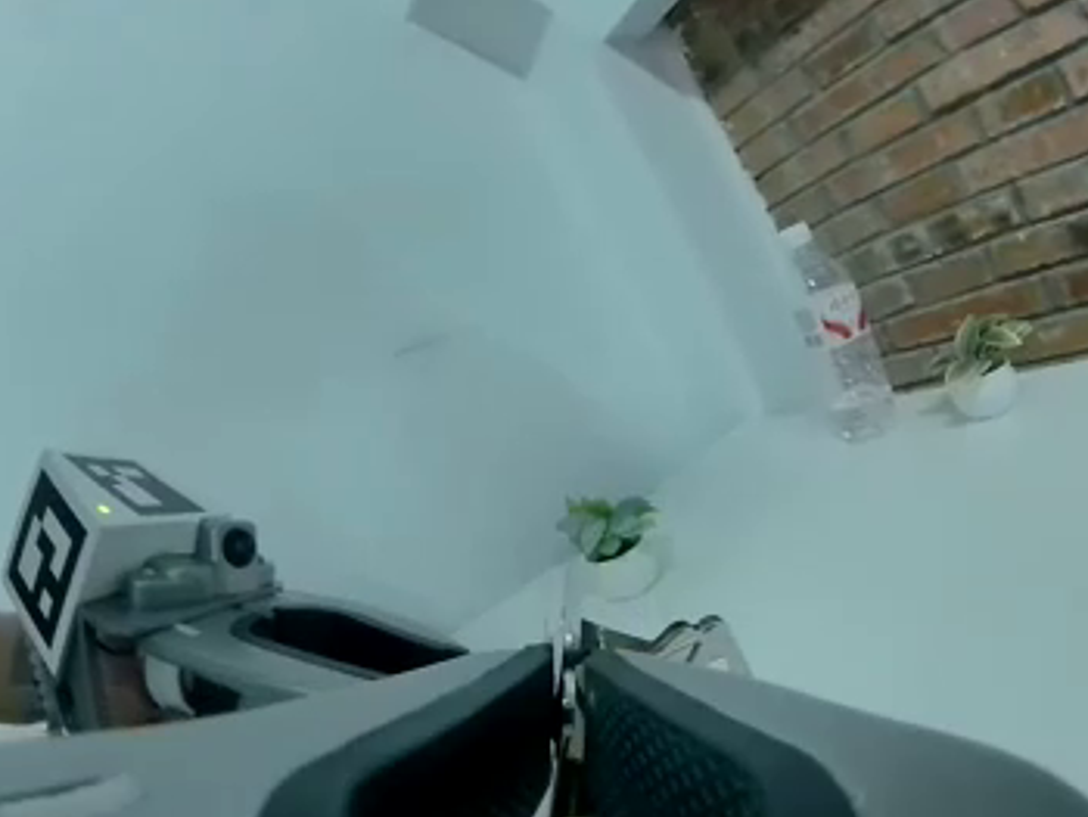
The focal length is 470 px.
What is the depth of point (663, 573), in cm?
39.1
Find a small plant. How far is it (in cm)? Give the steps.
Location: (607, 529)
Endpoints: (564, 531), (648, 531)
Size in pixels = 648 - 564 = 84 px
True size ~ 7.0 cm
Distance from the camera = focal length * true size / size in pixels = 470 * 7.0 / 84 = 39.2 cm
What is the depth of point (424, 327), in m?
0.587
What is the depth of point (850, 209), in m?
0.598
